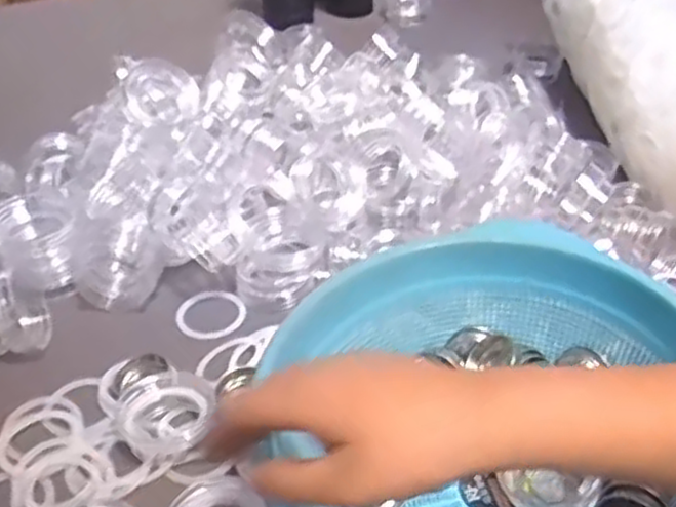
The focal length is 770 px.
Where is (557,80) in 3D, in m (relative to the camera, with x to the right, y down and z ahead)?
(0.292, -0.227, 1.020)

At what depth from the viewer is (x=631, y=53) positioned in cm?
83.1

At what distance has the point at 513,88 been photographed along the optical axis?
0.903 metres

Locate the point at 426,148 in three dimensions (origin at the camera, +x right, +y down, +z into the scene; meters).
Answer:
(0.095, -0.107, 0.816)

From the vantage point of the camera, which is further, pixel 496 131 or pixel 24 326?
pixel 496 131

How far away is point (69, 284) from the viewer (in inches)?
28.45

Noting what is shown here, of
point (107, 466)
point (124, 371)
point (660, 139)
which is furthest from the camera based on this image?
point (660, 139)

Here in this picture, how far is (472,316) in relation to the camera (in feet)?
1.837

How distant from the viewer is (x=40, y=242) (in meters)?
0.735

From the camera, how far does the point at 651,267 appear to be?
0.709m

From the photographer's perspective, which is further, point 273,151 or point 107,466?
point 273,151

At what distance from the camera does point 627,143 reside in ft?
2.688

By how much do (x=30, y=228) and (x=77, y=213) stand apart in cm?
4.2

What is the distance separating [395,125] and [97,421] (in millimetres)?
407

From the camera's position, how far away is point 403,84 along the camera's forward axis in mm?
928

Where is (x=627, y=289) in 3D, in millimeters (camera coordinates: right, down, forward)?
(195, 24, 499)

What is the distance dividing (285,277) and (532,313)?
0.807 feet

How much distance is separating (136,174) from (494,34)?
626 mm

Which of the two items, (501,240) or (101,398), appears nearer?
(501,240)

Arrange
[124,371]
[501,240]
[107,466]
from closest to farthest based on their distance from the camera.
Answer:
[501,240] < [107,466] < [124,371]

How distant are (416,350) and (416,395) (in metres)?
0.261

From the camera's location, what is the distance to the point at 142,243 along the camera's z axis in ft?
2.318

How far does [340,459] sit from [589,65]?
0.730 m
